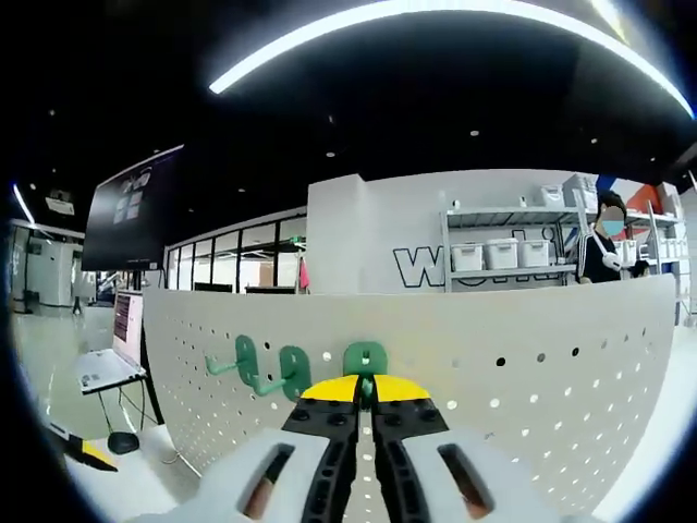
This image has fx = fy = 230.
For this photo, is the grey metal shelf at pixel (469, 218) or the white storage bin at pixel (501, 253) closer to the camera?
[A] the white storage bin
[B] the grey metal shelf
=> [A] the white storage bin
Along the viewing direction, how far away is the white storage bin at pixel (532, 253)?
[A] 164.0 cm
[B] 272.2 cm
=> [A] 164.0 cm
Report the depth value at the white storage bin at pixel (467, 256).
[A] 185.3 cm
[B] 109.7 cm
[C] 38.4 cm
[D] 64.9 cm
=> [A] 185.3 cm
